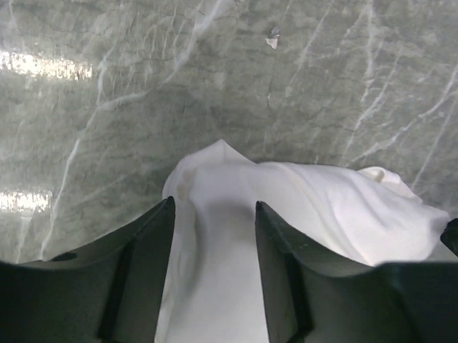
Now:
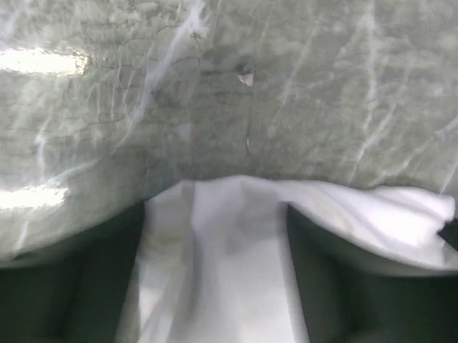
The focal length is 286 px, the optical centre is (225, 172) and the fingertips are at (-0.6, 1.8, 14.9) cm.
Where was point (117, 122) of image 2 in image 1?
[166, 61]
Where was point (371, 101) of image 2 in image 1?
[368, 79]
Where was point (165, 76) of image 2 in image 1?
[209, 29]
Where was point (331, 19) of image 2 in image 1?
[341, 4]
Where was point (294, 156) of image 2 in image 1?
[305, 116]
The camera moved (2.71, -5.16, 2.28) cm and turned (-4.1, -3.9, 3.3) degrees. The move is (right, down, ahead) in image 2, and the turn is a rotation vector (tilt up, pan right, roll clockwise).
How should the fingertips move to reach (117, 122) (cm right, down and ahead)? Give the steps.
Same point in image 1: (166, 61)
Lens distortion: small
Without the rotation = (166, 61) rotated by (4.1, 3.9, -3.3) degrees = (178, 41)
Parallax in y = 41 − 122 = -81 px
Pixels from centre = 41 − 172 = -131 px
Depth = (focal length × move down − pixels from centre × move ahead) / parallax = (286 × (-5.16) − (-131) × 2.28) / (-81) = (-1475.76 − (-298.68)) / (-81) = -1177.08 / (-81) = 14.5 cm
Right of the camera = (x − centre x) × depth / focal length = (117 − 225) × 14.5 / 286 = -5.5 cm
Down from the camera = (y − centre y) × depth / focal length = (122 − 172) × 14.5 / 286 = -2.5 cm
From the fingertips = (right, down, depth) − fingertips = (-5.5, -2.5, 14.5) − (-0.6, 1.8, 14.9) = (-4.9, -4.3, -0.4) cm
Would closing now pinch that exact spot? no
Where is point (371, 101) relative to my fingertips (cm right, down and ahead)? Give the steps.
Same point in image 1: (368, 79)
Lens distortion: small
Without the rotation = (368, 79) rotated by (4.1, 3.9, -3.3) degrees = (391, 42)
Parallax in y = 42 − 101 = -59 px
Pixels from centre = 42 − 172 = -130 px
Depth = (focal length × move down − pixels from centre × move ahead) / parallax = (286 × (-5.16) − (-130) × 2.28) / (-59) = (-1475.76 − (-296.4)) / (-59) = -1179.36 / (-59) = 20.0 cm
Right of the camera = (x − centre x) × depth / focal length = (371 − 225) × 20.0 / 286 = 10.2 cm
Down from the camera = (y − centre y) × depth / focal length = (101 − 172) × 20.0 / 286 = -5.0 cm
From the fingertips = (right, down, depth) − fingertips = (10.2, -5.0, 20.0) − (-0.6, 1.8, 14.9) = (10.8, -6.8, 5.1) cm
Would closing now pinch that exact spot? no
